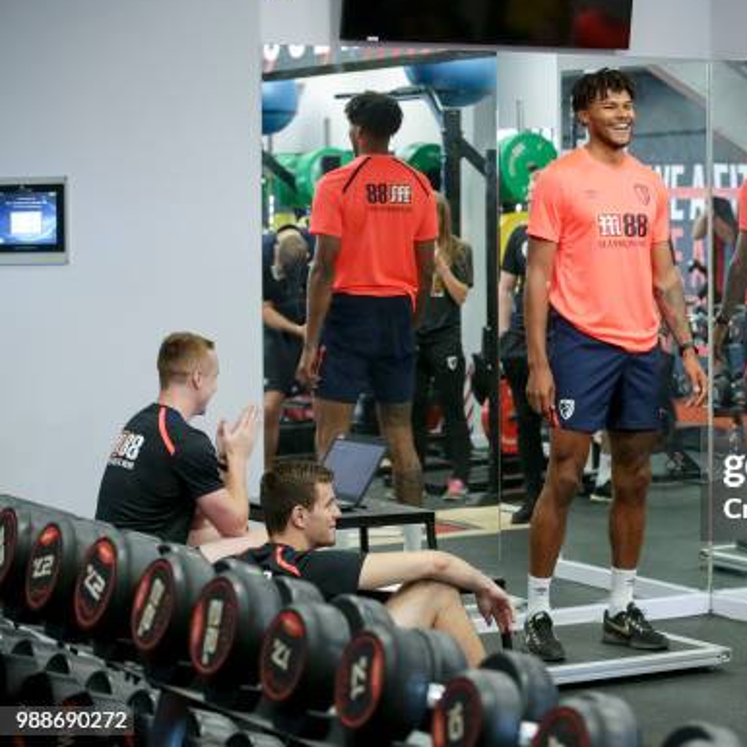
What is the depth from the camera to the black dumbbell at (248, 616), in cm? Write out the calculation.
Opposite edges: (290, 578), (206, 682)
Physical size across the line of sight ~ 25.4 cm
Size in pixels = sqrt((290 - 206)**2 + (682 - 578)**2) = 134 px
Focal length ~ 1860 px
Distance from the camera = focal length * physical size / size in pixels = 1860 * 25.4 / 134 = 352.6 cm
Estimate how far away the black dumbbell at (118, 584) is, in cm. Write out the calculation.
Opposite edges: (131, 531), (88, 635)
Physical size across the line of sight ~ 24.0 cm
Size in pixels = sqrt((131 - 88)**2 + (635 - 531)**2) = 113 px
Distance from the camera = focal length * physical size / size in pixels = 1860 * 24.0 / 113 = 395.0 cm
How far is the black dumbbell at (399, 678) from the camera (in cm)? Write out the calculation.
Opposite edges: (338, 666), (467, 666)
Physical size across the line of sight ~ 21.7 cm
Size in pixels = 467 - 338 = 129 px
Distance from the camera = focal length * physical size / size in pixels = 1860 * 21.7 / 129 = 312.9 cm
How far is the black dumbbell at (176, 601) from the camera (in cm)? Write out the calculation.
Opposite edges: (184, 548), (150, 666)
Physical size across the line of sight ~ 24.6 cm
Size in pixels = sqrt((184 - 150)**2 + (666 - 548)**2) = 123 px
Distance from the camera = focal length * physical size / size in pixels = 1860 * 24.6 / 123 = 372.0 cm
